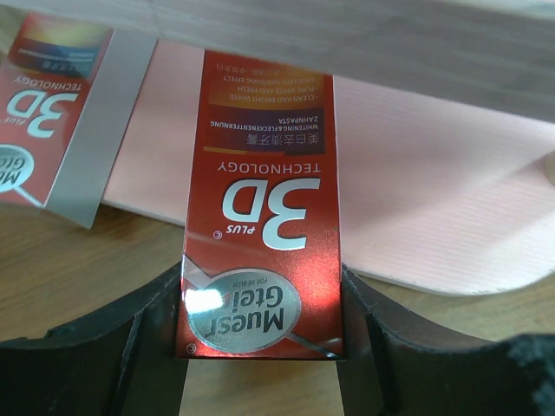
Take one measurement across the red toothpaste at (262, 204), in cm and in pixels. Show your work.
Physical size ~ 5.3 cm
Edges: (189, 204), (337, 206)
Apparent size = sqrt((337 - 189)**2 + (206 - 204)**2) = 148 px
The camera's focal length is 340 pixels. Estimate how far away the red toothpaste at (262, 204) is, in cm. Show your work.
Distance = focal length * physical size / apparent size = 340 * 5.3 / 148 = 12.2 cm
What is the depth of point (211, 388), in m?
0.197
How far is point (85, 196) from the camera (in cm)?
18.6
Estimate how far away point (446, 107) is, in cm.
21.6
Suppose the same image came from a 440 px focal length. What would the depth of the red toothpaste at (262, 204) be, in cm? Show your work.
Distance = focal length * physical size / apparent size = 440 * 5.3 / 148 = 15.8 cm
